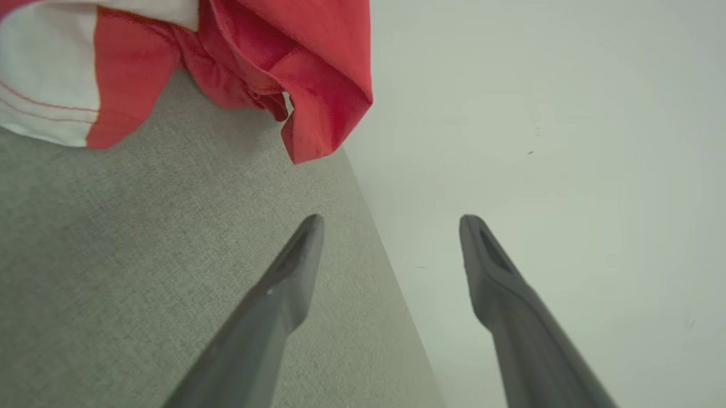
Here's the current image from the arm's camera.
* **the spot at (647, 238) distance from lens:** 55 centimetres
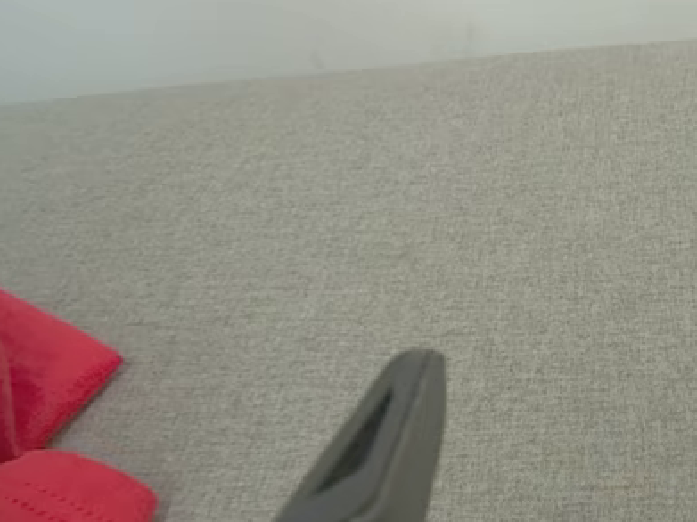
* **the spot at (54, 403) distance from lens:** 28 centimetres
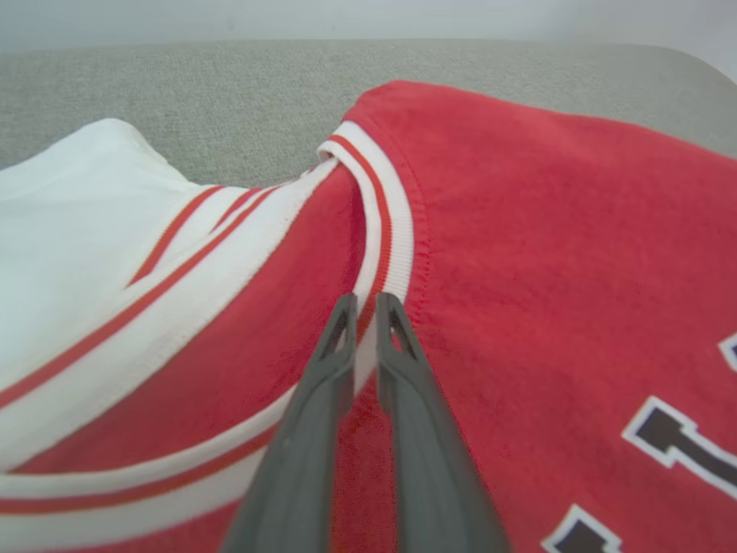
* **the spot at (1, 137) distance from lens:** 14 centimetres
